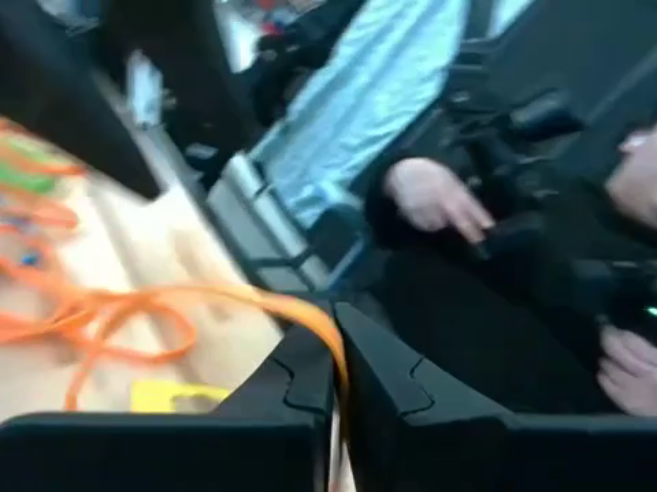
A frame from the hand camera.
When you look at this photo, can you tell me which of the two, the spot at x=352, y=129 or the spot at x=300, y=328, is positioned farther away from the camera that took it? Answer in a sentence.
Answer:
That would be the spot at x=352, y=129.
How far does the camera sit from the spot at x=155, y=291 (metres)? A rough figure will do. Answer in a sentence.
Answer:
The camera is 0.26m from the spot at x=155, y=291.
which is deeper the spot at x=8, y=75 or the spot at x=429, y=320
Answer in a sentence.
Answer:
The spot at x=429, y=320 is farther.
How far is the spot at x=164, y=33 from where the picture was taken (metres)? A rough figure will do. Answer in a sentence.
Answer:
I'd estimate 0.14m.
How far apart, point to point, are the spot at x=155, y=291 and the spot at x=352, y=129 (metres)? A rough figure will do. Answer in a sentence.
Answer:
I get 2.01m.
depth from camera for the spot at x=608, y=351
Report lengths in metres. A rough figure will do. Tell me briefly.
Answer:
Somewhere near 0.56m.
